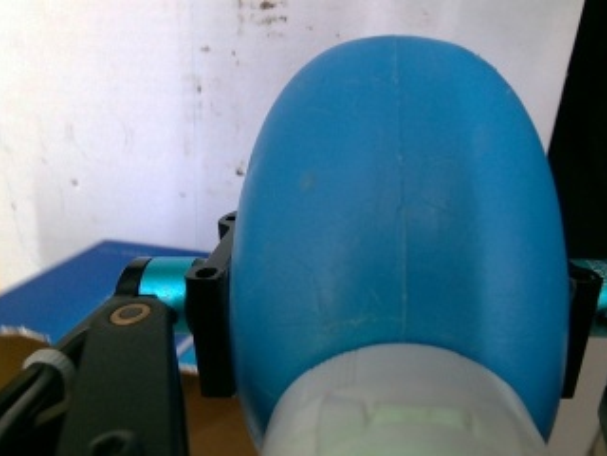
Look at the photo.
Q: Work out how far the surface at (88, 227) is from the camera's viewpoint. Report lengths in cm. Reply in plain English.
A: In camera coordinates, the surface at (88, 227) has a depth of 40.5 centimeters.
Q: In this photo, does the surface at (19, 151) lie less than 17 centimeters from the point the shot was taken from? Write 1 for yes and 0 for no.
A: 0
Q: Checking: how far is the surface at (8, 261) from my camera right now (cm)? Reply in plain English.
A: The camera is separated from the surface at (8, 261) by 42.9 centimeters.
